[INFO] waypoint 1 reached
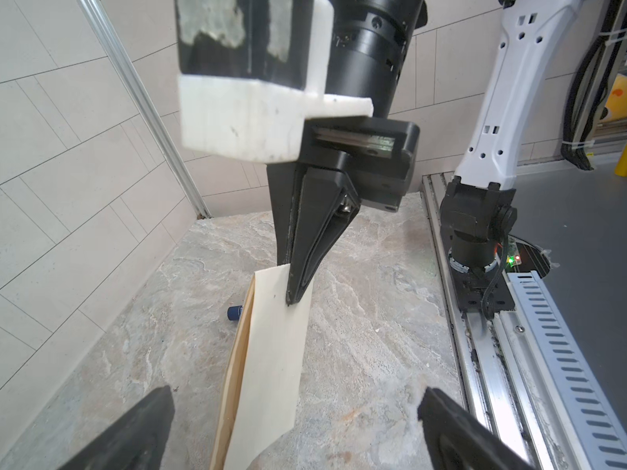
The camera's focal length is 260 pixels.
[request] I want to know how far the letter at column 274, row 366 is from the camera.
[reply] Approx. 0.165 m.
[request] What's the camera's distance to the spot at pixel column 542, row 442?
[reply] Approx. 0.285 m.
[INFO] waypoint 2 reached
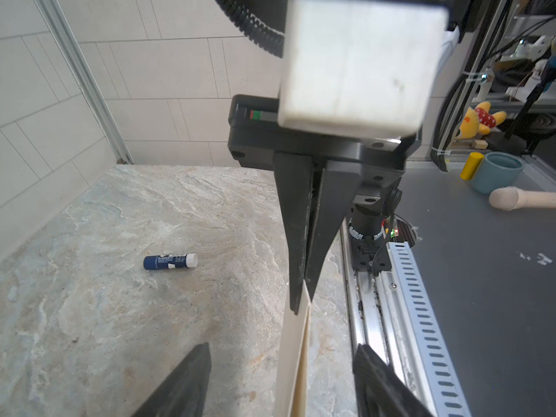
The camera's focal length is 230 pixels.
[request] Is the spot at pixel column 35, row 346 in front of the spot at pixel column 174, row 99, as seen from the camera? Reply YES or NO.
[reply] YES.
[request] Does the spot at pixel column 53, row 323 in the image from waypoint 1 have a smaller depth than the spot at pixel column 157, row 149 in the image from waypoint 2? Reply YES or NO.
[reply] YES.
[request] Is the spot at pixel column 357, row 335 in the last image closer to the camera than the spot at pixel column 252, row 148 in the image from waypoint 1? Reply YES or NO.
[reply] NO.
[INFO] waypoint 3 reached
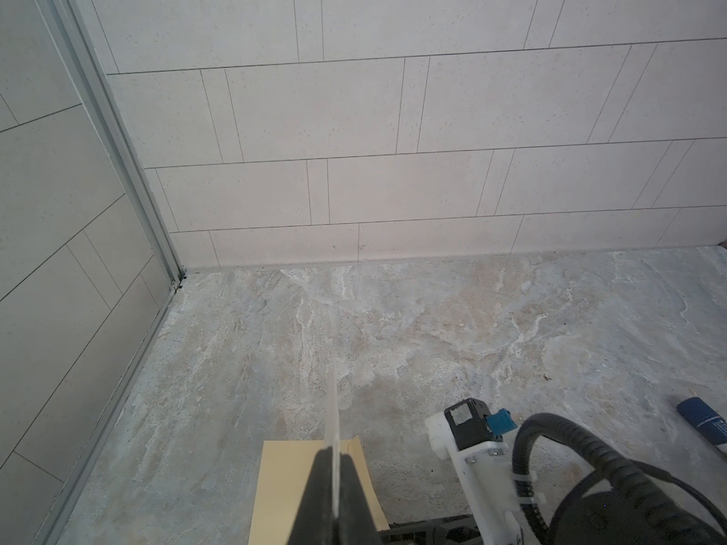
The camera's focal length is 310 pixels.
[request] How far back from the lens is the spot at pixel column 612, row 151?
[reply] Approx. 0.613 m.
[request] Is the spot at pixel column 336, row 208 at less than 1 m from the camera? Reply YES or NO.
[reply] YES.
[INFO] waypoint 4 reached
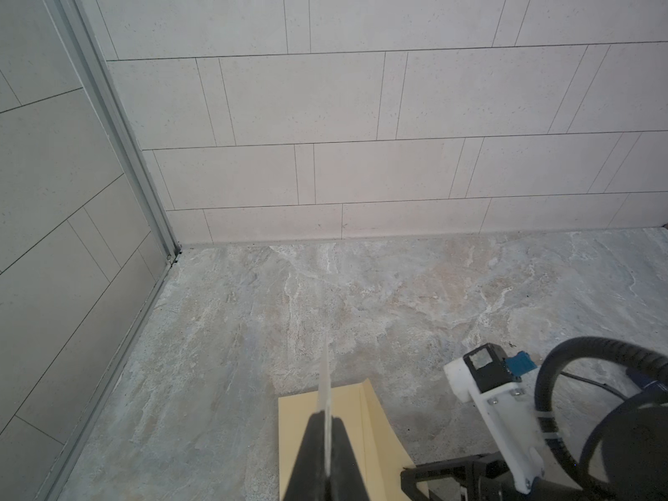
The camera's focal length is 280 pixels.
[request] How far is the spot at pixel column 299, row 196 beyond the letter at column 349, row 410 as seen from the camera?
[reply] Approx. 0.267 m.
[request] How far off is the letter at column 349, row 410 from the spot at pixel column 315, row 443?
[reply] Approx. 0.306 m.
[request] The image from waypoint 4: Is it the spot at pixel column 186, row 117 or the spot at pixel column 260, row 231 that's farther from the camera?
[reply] The spot at pixel column 260, row 231.
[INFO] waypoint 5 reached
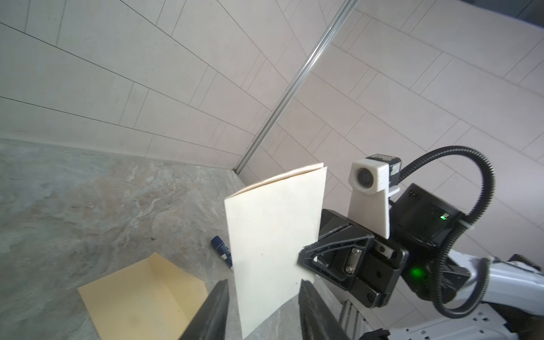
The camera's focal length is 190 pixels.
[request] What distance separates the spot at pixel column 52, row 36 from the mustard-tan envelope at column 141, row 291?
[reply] Approx. 0.465 m.
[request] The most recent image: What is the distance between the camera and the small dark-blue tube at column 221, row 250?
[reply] Approx. 0.490 m.
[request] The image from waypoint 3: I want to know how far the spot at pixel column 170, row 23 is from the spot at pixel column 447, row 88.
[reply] Approx. 0.418 m.
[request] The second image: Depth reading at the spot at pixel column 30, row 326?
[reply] Approx. 0.388 m.
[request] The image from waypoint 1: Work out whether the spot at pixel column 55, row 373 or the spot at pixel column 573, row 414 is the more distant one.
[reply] The spot at pixel column 55, row 373.
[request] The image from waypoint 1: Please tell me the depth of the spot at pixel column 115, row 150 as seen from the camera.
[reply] Approx. 0.664 m.
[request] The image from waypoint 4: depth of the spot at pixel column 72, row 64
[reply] Approx. 0.424 m.
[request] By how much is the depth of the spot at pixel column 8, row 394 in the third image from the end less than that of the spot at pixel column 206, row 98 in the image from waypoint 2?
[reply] 0.414 m.
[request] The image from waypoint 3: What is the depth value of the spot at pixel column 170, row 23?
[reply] Approx. 0.418 m.
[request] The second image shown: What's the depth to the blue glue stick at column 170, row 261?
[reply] Approx. 0.448 m.
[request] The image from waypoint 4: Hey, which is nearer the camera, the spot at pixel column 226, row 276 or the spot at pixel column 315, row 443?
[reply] The spot at pixel column 315, row 443.
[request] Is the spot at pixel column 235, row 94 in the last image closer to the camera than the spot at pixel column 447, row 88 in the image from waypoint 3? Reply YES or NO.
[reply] NO.
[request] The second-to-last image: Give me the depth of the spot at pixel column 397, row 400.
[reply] Approx. 0.369 m.
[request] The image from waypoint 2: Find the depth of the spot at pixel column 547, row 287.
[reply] Approx. 0.391 m.
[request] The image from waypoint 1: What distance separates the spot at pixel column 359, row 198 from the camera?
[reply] Approx. 0.176 m.
